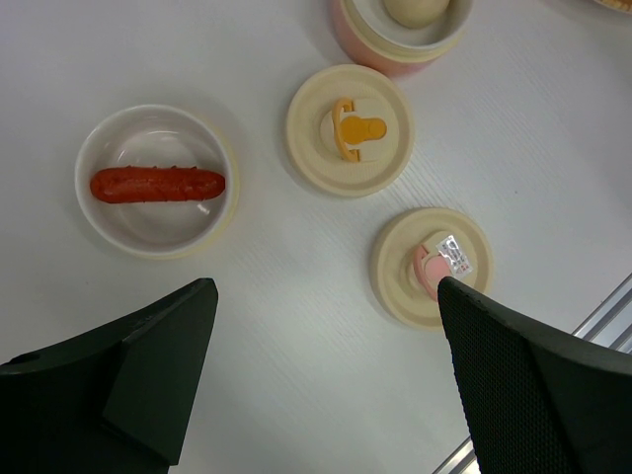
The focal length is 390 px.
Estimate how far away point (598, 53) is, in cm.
39.3
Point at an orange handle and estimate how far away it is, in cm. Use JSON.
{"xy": [349, 129], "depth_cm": 33.4}
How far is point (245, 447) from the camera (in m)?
0.348
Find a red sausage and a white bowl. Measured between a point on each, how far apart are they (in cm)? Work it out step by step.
Red sausage: at (158, 184), depth ≈ 28.6 cm
White bowl: at (109, 212), depth ≈ 29.4 cm
Gap across the image ≈ 4.6 cm
Depth gap = 29.4 - 28.6 = 0.8 cm
Total distance = √(gap across the image² + depth gap²) = √(4.6² + 0.8²) = 4.7 cm
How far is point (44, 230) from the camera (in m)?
0.313
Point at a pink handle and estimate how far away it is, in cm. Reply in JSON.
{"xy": [432, 267], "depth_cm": 35.1}
